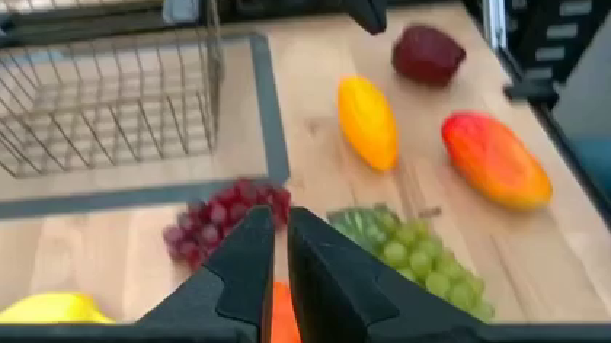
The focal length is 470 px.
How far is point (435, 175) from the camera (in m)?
0.498
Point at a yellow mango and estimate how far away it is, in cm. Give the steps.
Location: (367, 118)
Endpoints: (352, 77), (383, 170)
Size in the image = √((383 - 352)² + (170 - 77)²) = 98 px
Actual size ≈ 10.8 cm
Depth = focal length · actual size / size in the image = 470 · 10.8 / 98 = 51.8 cm
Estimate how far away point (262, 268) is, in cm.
7.6
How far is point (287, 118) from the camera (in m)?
0.570
